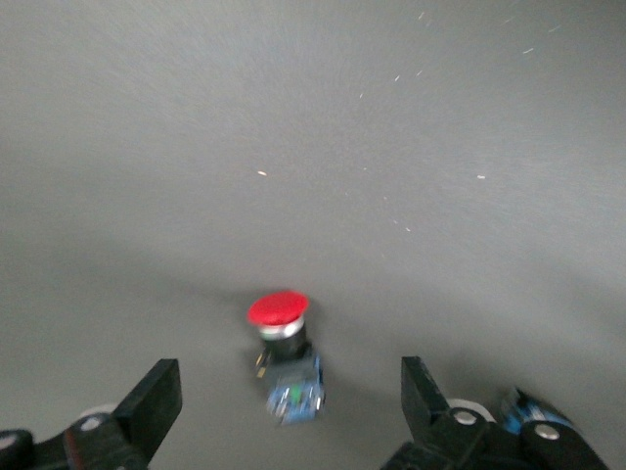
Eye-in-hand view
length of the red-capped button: 1.5 in.
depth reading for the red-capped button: 9.3 in.
